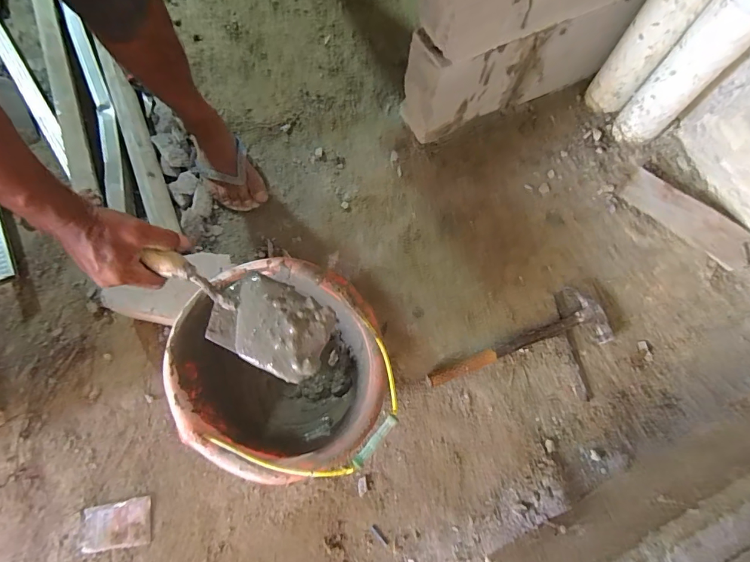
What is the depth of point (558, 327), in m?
0.720
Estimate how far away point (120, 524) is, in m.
0.633
